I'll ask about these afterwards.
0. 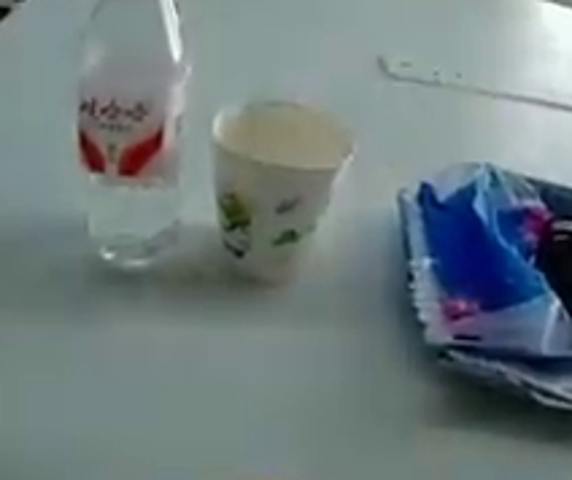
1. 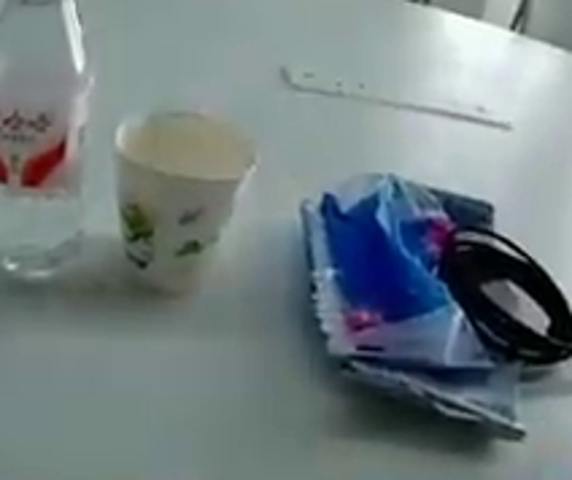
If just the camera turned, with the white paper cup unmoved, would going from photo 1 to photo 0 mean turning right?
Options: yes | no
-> no
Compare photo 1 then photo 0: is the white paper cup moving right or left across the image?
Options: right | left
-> right
